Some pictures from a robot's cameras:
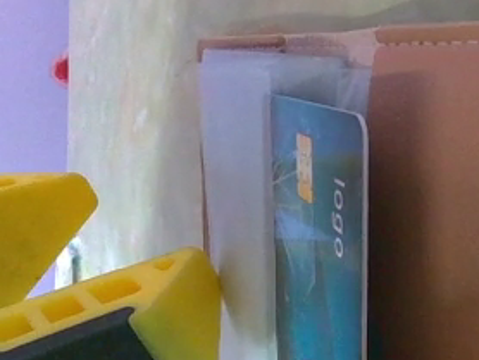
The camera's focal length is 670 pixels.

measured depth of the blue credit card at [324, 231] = 0.112 m
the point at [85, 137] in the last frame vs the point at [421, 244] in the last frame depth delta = 0.384 m
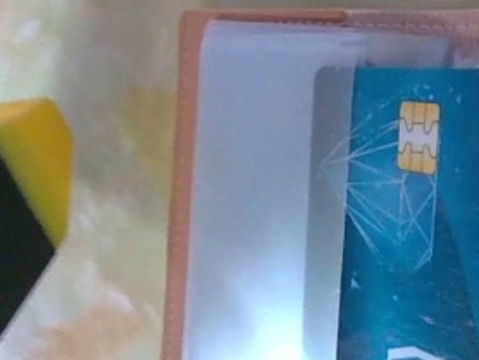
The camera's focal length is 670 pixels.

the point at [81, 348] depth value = 0.246 m
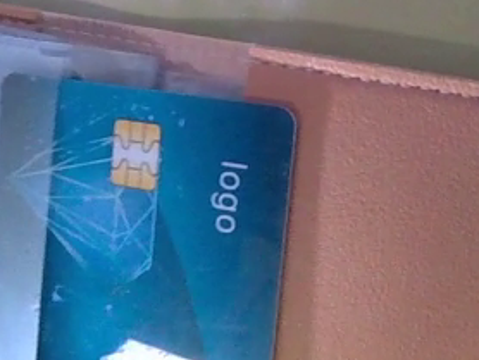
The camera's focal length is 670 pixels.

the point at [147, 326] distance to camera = 0.119 m
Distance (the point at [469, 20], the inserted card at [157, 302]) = 0.070 m
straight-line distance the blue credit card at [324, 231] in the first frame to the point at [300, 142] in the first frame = 0.017 m
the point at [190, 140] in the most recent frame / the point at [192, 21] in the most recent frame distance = 0.023 m
